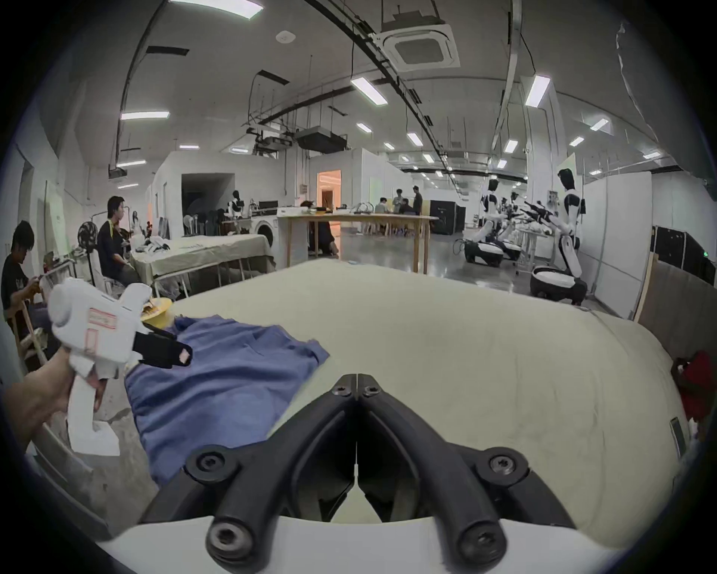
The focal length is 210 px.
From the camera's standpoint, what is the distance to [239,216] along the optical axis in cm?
504.3

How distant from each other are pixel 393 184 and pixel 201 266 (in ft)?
26.658

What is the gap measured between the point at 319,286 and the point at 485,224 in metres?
3.440

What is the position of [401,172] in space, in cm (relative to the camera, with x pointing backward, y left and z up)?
(-791.4, -178.0, 479.5)

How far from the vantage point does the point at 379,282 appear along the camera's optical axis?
914 mm

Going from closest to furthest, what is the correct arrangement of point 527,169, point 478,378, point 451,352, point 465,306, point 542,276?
point 478,378
point 451,352
point 465,306
point 542,276
point 527,169

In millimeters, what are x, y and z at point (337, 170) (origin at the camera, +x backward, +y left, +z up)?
(-6980, 773, 4233)

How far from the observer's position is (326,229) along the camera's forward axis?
342.8 centimetres

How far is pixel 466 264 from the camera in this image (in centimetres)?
344.0

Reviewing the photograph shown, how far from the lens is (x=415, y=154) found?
7.309 metres

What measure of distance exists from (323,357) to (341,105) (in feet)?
29.141

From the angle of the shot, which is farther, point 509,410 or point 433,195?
point 433,195

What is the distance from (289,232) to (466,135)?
26.960 ft

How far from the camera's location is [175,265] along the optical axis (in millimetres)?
1140

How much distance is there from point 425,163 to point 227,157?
7357 millimetres

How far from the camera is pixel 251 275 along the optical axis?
2.199m

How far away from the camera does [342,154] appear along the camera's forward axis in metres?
6.643

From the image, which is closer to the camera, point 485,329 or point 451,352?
point 451,352

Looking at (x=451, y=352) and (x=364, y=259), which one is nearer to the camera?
(x=451, y=352)

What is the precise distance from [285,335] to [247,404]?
197mm

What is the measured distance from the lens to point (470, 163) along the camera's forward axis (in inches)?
270.88

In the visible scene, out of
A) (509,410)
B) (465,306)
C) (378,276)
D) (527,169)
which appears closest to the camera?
(509,410)

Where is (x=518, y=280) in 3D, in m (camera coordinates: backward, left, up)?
(-2.560, -2.363, 0.104)
